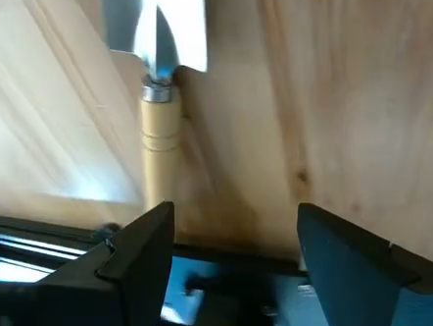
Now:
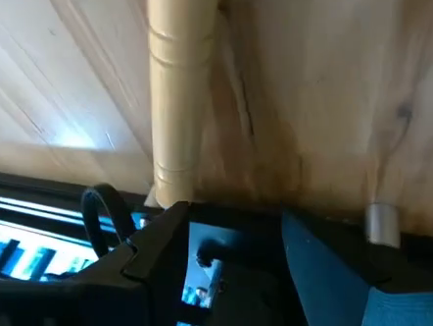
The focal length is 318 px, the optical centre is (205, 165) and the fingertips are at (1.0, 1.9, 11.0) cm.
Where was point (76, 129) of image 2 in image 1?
[96, 185]
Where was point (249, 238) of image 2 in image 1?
[226, 270]
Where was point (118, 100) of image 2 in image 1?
[125, 167]
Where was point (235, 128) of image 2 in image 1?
[203, 185]
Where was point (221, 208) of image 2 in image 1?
[201, 248]
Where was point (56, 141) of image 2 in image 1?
[78, 195]
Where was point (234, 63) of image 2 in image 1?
[197, 144]
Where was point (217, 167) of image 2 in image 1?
[195, 213]
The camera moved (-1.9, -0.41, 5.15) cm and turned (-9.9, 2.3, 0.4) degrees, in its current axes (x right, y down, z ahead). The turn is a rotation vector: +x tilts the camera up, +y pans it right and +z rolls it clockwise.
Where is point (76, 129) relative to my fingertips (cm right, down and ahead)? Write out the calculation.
Match in image 1: (96, 185)
Lens distortion: small
Corrected for the turn = (96, 185) rotated by (9.9, -2.3, -0.4) degrees = (81, 131)
Shift in x = 81 - 76 = 5 px, too small to triangulate
Depth ≈ 15.7 cm
Right of the camera = (x - centre x) * depth / focal length = (76 - 205) * 15.7 / 318 = -6.4 cm
Down from the camera = (y - centre y) * depth / focal length = (129 - 165) * 15.7 / 318 = -1.8 cm
Offset = (right, down, depth) - fingertips = (-6.4, -1.8, 15.7) - (1.0, 1.9, 11.0) = (-7.4, -3.7, 4.7) cm
Between the fingers? no
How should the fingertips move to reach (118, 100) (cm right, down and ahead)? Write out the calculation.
Match in image 1: (125, 167)
Lens distortion: small
Corrected for the turn = (125, 167) rotated by (9.9, -2.3, -0.4) degrees = (110, 112)
Shift in y = 112 - 100 = 12 px
Pixels from centre = 112 - 165 = -53 px
Depth = (focal length * move down - pixels from centre * move ahead) / shift = (318 * (-0.41) - (-53) * 5.15) / 12 = (-130.38 - (-272.95)) / 12 = 142.57 / 12 = 11.9 cm
Right of the camera = (x - centre x) * depth / focal length = (118 - 205) * 11.9 / 318 = -3.3 cm
Down from the camera = (y - centre y) * depth / focal length = (100 - 165) * 11.9 / 318 = -2.4 cm
Offset = (right, down, depth) - fingertips = (-3.3, -2.4, 11.9) - (1.0, 1.9, 11.0) = (-4.3, -4.3, 0.9) cm
Between the fingers? no
